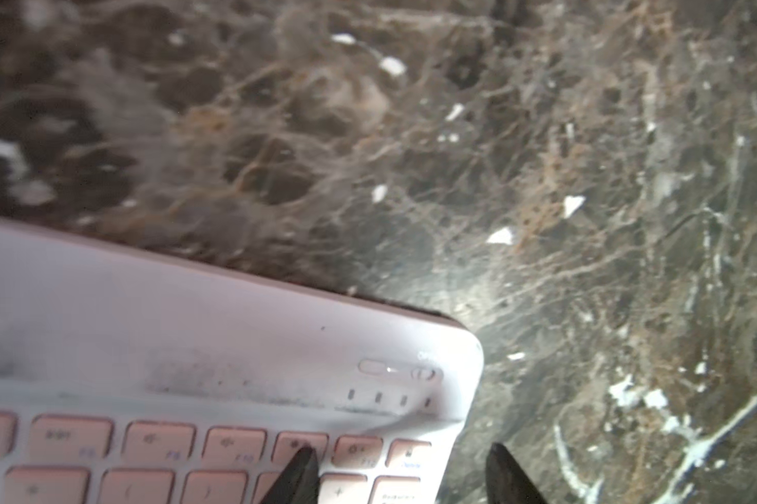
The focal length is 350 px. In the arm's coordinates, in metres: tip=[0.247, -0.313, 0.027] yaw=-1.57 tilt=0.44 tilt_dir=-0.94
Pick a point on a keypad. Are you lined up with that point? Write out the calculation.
Keypad: at (50, 498)
Going straight down, the gripper lands at: (391, 444)
Error right in the picture: about -0.079 m
Error up in the picture: about 0.007 m (measured parallel to the ground, though from here the point appears below the landing spot)
Picture right, in the arm's axes = (cos(yaw), sin(yaw)) = (cos(-1.57), sin(-1.57)) = (0.001, -1.000)
Picture up, in the arm's axes = (-sin(yaw), cos(yaw)) = (1.000, 0.001)
Move = error right * picture right + error up * picture up = -0.079 * (0.001, -1.000) + 0.007 * (1.000, 0.001) = (0.007, 0.079) m
Target = tip + move = (0.247, -0.313) + (0.007, 0.079) = (0.254, -0.234) m
Distance to move = sqrt(0.007^2 + 0.079^2) = 0.079 m
Lined up (within 0.02 m)? 0.079 >= 0.02, so no
